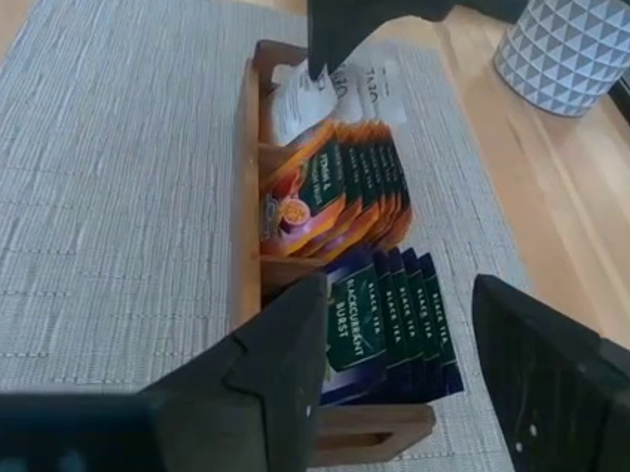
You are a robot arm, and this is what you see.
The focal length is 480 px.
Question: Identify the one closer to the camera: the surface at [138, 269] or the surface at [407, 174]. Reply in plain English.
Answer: I'd say the surface at [138, 269].

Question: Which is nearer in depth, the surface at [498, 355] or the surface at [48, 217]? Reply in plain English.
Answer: Pretty sure it's the surface at [498, 355].

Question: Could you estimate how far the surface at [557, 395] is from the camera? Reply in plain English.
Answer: The camera is 71 mm from the surface at [557, 395].

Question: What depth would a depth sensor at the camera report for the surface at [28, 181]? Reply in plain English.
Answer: Roughly 277 mm from the viewpoint.

